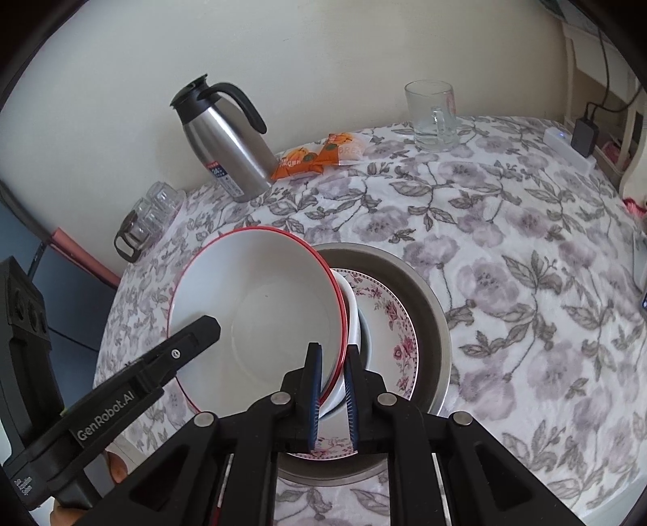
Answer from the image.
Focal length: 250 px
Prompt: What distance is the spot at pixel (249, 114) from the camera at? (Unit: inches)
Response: Looks like 12.7 inches.

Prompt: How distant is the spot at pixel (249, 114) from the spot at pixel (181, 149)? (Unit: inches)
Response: My estimate is 14.2 inches.

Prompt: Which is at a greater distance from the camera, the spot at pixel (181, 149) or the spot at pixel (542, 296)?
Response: I think the spot at pixel (181, 149).

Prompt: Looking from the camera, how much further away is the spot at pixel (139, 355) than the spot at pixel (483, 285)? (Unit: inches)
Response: That's about 6.5 inches.

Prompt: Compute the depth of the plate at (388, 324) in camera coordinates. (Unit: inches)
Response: 8.6 inches or so.

